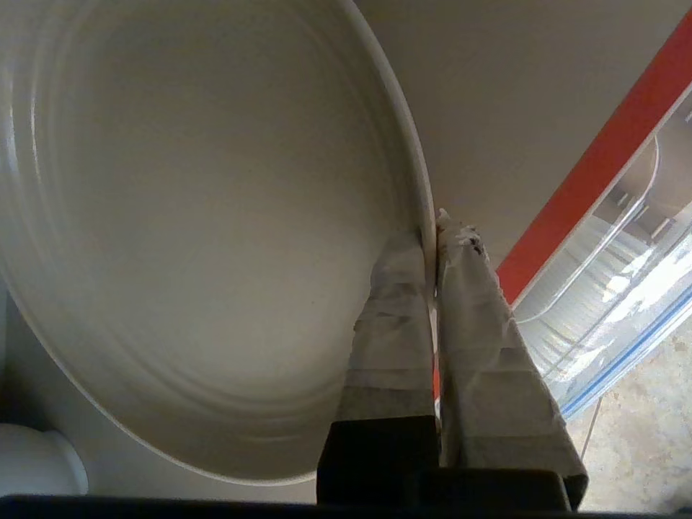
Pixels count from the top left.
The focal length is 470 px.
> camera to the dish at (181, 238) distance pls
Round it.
21 cm
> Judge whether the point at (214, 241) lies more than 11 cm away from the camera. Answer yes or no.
Yes
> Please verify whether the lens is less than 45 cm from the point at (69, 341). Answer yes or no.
Yes
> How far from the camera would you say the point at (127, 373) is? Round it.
21 cm
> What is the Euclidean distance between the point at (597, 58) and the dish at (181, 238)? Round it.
17 cm
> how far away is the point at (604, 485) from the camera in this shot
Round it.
63 cm
